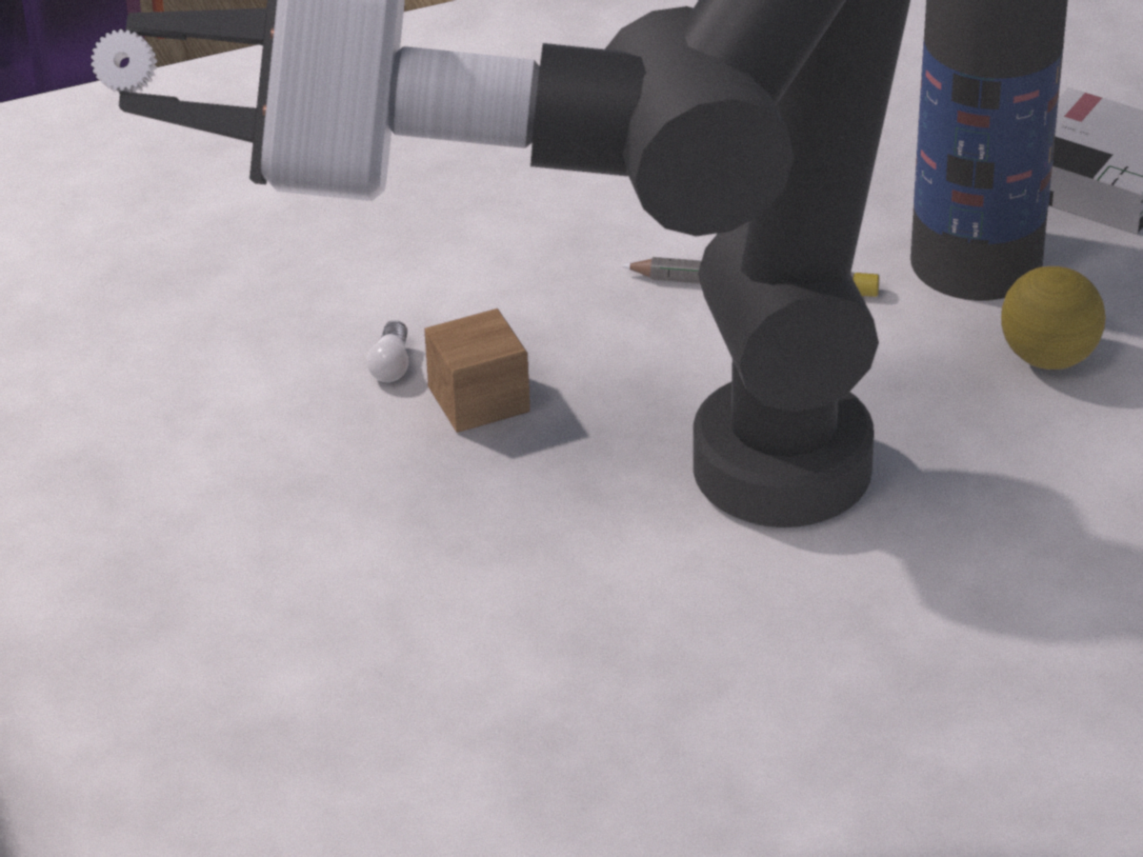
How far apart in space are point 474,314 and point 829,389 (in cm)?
22.4

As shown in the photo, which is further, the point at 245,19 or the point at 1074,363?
the point at 1074,363

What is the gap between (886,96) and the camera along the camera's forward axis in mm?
1478

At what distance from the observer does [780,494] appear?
1.587 metres

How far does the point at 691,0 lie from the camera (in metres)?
2.001

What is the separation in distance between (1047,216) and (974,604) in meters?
0.288

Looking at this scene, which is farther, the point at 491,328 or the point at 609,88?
the point at 491,328

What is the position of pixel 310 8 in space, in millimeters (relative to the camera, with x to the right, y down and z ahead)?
(-115, -185, 1357)

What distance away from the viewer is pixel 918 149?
1.725m

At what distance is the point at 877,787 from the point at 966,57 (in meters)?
0.419

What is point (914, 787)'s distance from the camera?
146.3 cm

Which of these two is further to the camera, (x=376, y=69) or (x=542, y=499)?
(x=542, y=499)

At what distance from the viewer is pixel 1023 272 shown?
5.733 feet

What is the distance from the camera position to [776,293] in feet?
5.004

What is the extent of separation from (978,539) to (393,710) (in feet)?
1.049

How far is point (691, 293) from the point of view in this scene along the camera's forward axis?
1.762 metres

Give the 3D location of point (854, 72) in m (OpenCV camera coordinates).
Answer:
(0.133, -0.167, 1.453)
